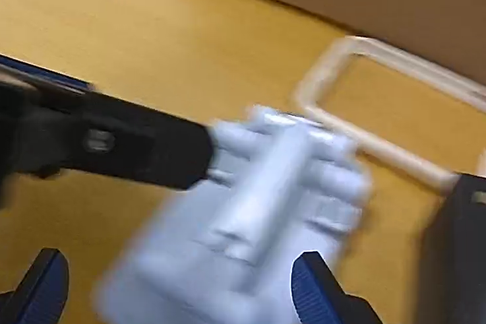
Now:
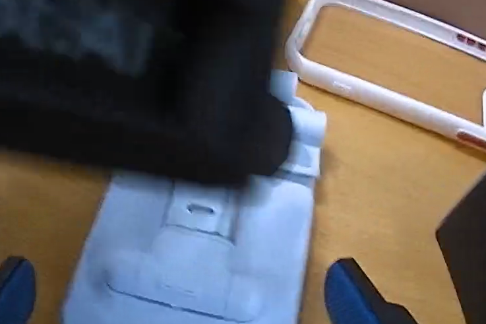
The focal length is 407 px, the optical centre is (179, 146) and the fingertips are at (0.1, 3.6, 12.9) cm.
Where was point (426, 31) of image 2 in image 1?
[444, 86]
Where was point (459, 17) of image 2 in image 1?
[483, 73]
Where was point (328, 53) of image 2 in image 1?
[344, 102]
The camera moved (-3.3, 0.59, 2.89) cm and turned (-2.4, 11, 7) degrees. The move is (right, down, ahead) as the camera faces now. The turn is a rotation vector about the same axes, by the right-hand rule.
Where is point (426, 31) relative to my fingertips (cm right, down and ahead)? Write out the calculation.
In image 1: (444, 86)
Lens distortion: noticeable, but triangulation still works here
Corrected for the turn = (444, 86) rotated by (2.4, -11, -7) degrees = (337, 50)
Disparity in x = 337 - 426 = -89 px
Pixels from centre = 337 - 179 = 158 px
Depth = (focal length * move right - pixels from centre * move ahead) / disparity = (407 * (-3.3) - 158 * 2.89) / (-89) = (-1343.1 - 456.62) / (-89) = -1799.72 / (-89) = 20.2 cm
Right of the camera: about 14.7 cm
Down from the camera: about -6.8 cm
From the fingertips = (right, down, depth) - fingertips = (14.7, -6.8, 20.2) - (0.1, 3.6, 12.9) = (14.6, -10.4, 7.3) cm
Would the fingertips close on that exact spot? no
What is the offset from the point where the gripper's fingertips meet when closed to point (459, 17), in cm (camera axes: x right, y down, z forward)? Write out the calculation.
In image 1: (483, 73)
Lens distortion: noticeable, but triangulation still works here
Corrected for the turn = (483, 73) rotated by (2.4, -11, -7) degrees = (367, 36)
Disparity in x = 367 - 459 = -92 px
Pixels from centre = 367 - 179 = 188 px
Depth = (focal length * move right - pixels from centre * move ahead) / disparity = (407 * (-3.3) - 188 * 2.89) / (-92) = (-1343.1 - 543.32) / (-92) = -1886.42 / (-92) = 20.5 cm
Right of the camera: about 17.9 cm
Down from the camera: about -8.2 cm
From the fingertips = (right, down, depth) - fingertips = (17.9, -8.2, 20.5) - (0.1, 3.6, 12.9) = (17.8, -11.8, 7.6) cm
Would the fingertips close on that exact spot? no
